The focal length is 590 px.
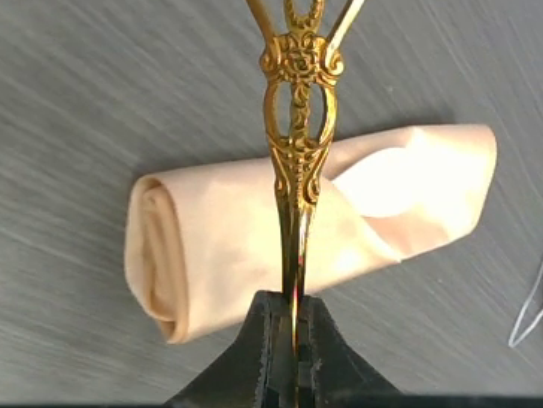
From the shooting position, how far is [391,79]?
35.7 cm

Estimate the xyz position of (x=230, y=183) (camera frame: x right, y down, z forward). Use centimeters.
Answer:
(-1.9, -0.9, 27.3)

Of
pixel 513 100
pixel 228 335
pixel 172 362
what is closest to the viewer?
pixel 172 362

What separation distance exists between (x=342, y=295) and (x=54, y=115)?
216 mm

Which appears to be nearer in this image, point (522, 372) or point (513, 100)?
point (513, 100)

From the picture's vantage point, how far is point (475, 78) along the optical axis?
1.360 feet

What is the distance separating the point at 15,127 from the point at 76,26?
1.77 inches

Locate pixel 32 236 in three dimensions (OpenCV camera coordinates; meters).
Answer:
(-0.096, 0.013, 0.239)

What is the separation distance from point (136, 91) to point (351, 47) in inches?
5.17

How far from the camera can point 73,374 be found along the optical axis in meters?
0.266

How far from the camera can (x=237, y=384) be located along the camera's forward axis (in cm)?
8.8

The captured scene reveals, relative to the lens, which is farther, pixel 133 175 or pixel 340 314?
pixel 340 314

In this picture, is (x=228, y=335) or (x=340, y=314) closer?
(x=228, y=335)

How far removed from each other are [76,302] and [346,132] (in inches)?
6.91

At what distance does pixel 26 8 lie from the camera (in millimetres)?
219

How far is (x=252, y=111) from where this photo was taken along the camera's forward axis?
0.296m

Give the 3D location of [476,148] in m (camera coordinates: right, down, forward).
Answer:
(0.134, -0.036, 0.378)

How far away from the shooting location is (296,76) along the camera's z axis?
126 millimetres

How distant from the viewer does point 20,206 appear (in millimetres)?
233

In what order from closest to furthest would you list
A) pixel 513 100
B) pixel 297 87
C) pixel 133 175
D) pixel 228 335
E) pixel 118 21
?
1. pixel 297 87
2. pixel 118 21
3. pixel 133 175
4. pixel 228 335
5. pixel 513 100

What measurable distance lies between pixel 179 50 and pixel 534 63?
1.069 ft

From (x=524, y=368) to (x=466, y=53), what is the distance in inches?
15.38

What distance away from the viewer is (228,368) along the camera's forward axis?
9.6 cm
